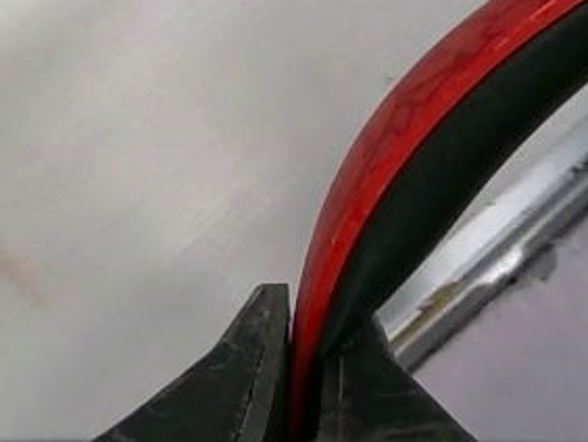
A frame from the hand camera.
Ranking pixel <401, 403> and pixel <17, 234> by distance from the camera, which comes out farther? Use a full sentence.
Between pixel <401, 403> and pixel <17, 234>, the object deeper in the scene is pixel <17, 234>.
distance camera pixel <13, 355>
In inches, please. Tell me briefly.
Pixel <13, 355> is at a depth of 12.0 inches.
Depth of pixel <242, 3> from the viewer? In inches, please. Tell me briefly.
The picture puts pixel <242, 3> at a depth of 12.2 inches.
